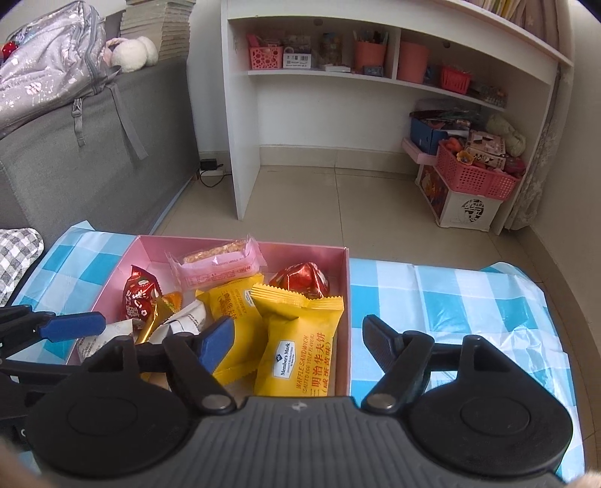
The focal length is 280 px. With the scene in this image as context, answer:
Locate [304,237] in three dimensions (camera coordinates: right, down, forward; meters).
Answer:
(0.019, -0.057, 0.864)

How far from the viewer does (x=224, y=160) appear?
1.113 metres

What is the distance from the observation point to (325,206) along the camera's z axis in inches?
38.66

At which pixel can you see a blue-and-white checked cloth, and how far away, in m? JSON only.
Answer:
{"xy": [451, 300], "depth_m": 0.293}

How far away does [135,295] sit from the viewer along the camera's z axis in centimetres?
23.2

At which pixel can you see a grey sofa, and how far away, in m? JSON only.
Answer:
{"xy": [94, 150], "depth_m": 0.465}

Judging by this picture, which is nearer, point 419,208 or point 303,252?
point 303,252

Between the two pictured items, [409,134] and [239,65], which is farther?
[409,134]

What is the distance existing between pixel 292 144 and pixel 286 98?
21.3 centimetres

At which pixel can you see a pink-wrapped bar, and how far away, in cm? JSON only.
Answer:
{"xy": [218, 263], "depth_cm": 26.3}

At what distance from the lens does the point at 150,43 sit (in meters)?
0.543

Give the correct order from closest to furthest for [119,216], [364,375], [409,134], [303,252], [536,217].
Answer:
[364,375] < [303,252] < [119,216] < [536,217] < [409,134]

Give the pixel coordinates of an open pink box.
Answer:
[348,300]

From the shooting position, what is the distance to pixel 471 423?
0.139ft

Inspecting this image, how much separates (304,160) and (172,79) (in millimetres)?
655

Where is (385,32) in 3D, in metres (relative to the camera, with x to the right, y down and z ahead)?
(0.301, -0.767, 0.697)

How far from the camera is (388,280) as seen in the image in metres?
0.316

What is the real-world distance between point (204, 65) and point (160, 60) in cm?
24.6

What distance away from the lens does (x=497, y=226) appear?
0.868 metres

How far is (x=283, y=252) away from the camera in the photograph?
0.961 ft

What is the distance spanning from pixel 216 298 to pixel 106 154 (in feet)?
1.768
